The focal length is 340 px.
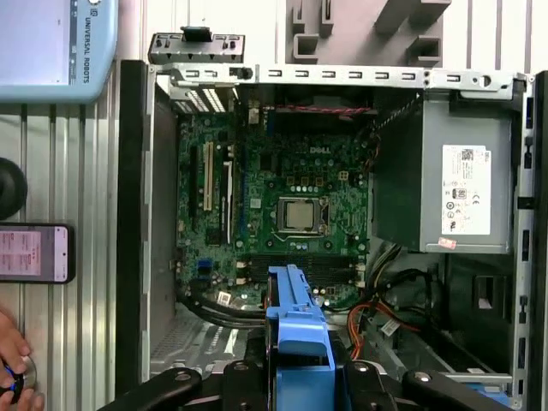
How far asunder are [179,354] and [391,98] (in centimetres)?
33.5

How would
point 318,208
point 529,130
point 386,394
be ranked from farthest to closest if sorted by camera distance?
point 318,208, point 529,130, point 386,394

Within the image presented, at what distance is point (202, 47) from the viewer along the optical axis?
316mm

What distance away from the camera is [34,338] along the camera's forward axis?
0.455m

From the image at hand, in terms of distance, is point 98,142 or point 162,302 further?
point 98,142

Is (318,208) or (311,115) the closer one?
(311,115)

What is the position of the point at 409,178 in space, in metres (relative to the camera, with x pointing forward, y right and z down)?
(0.320, 0.128, -0.030)

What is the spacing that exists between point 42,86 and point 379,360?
512 millimetres

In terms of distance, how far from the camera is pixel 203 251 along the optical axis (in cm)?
43.3

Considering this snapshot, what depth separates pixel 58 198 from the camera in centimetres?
45.1

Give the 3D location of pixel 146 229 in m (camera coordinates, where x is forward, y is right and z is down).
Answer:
(0.284, -0.107, 0.016)

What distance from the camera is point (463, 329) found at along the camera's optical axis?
15.42 inches

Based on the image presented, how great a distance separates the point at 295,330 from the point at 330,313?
0.333 meters

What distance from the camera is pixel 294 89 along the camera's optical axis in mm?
286

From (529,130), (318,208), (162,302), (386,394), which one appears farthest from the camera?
(318,208)

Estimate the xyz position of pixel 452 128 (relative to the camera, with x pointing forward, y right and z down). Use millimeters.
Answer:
(292, 155, -70)

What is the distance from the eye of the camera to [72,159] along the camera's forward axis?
0.450m

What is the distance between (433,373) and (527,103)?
0.915ft

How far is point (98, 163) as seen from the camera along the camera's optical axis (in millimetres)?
450

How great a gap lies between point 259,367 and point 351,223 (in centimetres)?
34.2

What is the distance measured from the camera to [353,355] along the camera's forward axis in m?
0.360

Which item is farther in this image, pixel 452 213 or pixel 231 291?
pixel 231 291

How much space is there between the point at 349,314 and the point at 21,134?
1.603ft
